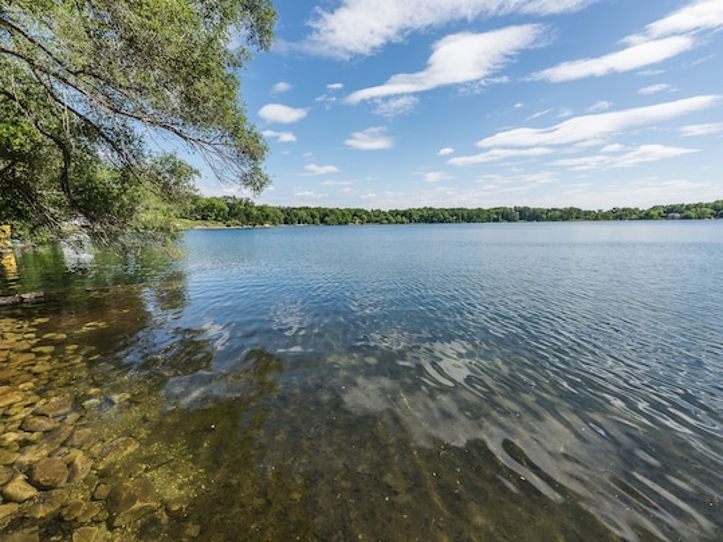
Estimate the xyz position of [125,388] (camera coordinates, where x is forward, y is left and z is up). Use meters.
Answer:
(9.62, 7.17, -3.58)

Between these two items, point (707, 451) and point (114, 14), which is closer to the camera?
point (707, 451)

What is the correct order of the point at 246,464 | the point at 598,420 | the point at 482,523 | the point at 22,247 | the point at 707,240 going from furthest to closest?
the point at 707,240
the point at 22,247
the point at 598,420
the point at 246,464
the point at 482,523

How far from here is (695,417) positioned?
863cm

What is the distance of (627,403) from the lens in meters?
9.25

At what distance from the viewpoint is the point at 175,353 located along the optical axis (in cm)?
1239

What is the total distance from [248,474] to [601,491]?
695cm

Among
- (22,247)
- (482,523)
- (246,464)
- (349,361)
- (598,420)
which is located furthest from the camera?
(22,247)

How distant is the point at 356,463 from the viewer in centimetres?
689

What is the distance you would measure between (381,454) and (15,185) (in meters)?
24.4

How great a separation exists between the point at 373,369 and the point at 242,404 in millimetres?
4477

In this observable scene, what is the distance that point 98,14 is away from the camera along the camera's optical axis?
9293mm

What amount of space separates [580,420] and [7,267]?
4975 centimetres

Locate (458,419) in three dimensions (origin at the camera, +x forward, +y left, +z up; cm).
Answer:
(855, -256, -397)

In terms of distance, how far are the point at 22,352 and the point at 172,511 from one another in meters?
11.3

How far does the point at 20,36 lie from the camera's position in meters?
9.24

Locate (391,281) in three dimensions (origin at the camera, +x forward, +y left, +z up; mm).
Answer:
(28177, -2533, -946)

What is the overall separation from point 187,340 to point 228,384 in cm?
506

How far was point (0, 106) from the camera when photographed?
47.3ft

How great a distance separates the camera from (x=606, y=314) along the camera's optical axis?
17451 mm

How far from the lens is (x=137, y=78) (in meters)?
10.4

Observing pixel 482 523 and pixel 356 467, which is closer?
pixel 482 523
